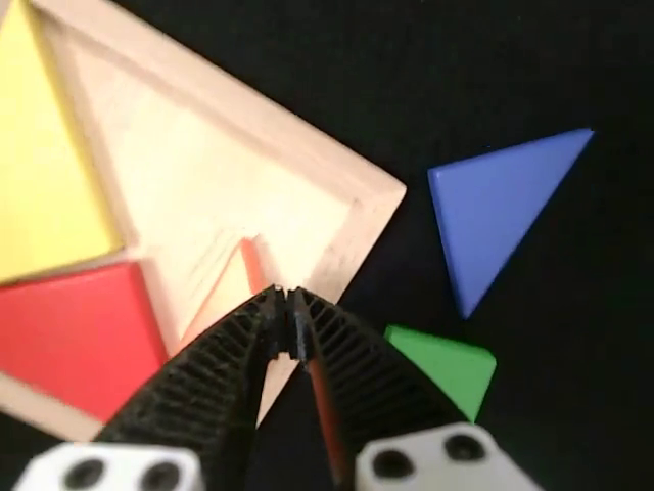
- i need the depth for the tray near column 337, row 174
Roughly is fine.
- Roughly 14 cm.
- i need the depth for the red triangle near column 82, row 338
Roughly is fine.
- Roughly 14 cm.
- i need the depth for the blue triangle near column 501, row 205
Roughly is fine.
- Roughly 14 cm.
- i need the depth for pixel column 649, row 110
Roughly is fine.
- Roughly 14 cm.
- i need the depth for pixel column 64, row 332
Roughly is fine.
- Roughly 14 cm.
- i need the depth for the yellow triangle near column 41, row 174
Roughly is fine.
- Roughly 13 cm.
